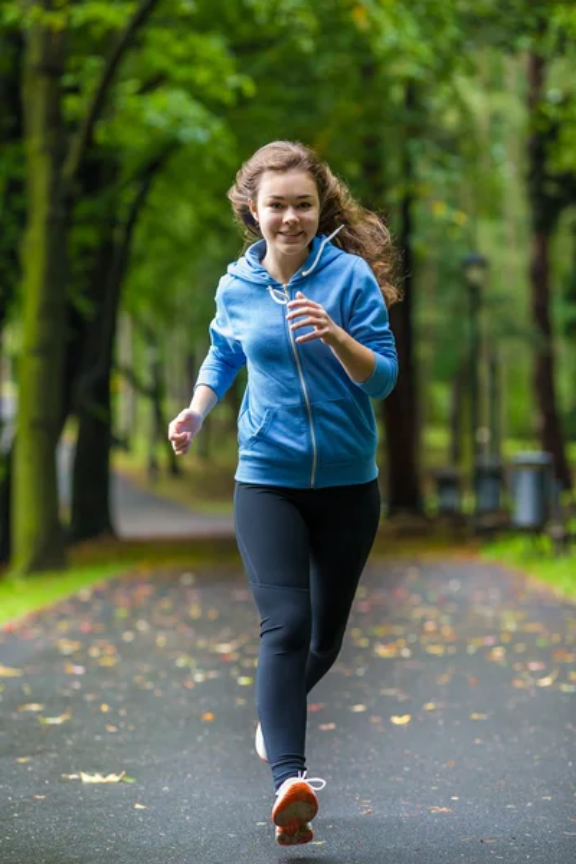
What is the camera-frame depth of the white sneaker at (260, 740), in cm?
489.3
